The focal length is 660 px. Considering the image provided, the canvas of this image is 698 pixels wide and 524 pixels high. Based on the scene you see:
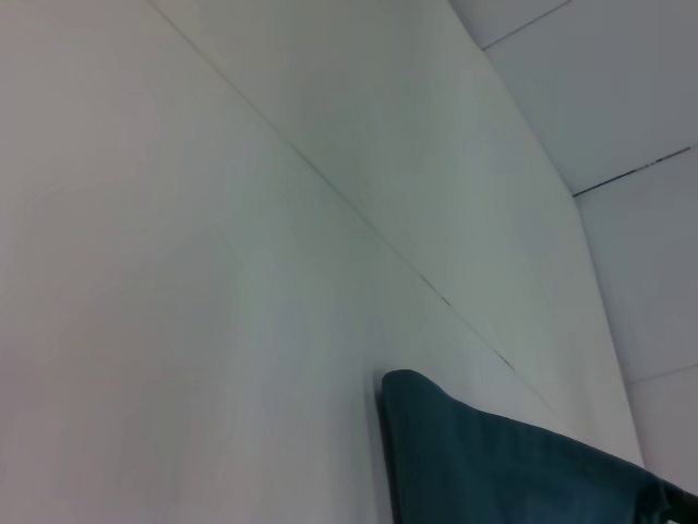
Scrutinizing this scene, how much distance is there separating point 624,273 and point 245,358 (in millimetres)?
940

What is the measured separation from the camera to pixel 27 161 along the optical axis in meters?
0.241

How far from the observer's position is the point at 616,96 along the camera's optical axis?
41.70 inches

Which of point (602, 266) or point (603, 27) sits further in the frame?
point (602, 266)

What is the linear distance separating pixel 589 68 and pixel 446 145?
0.467 meters

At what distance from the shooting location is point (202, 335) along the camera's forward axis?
0.284 meters

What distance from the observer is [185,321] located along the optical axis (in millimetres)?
278

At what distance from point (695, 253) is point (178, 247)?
0.968m

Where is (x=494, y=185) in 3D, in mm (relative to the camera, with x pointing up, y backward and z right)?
(96, -785, 180)

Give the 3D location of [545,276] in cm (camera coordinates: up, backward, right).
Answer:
(-1.3, -83.5, 25.5)

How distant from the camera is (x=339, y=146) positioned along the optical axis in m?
0.467

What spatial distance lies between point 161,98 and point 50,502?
19.1cm

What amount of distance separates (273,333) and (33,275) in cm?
12.5

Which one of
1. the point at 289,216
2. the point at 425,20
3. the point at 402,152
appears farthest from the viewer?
the point at 425,20

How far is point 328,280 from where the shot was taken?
387 millimetres

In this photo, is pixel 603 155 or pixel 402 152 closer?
pixel 402 152

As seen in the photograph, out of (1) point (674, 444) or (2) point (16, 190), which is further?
(1) point (674, 444)

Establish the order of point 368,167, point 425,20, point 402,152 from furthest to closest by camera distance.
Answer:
point 425,20, point 402,152, point 368,167

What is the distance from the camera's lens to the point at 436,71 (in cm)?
75.2

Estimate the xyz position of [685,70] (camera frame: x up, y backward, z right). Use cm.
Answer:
(29.7, -101.6, 52.0)

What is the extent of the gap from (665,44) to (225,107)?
2.816ft

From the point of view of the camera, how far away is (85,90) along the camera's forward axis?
27.9cm

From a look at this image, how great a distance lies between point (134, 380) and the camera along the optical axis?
246mm
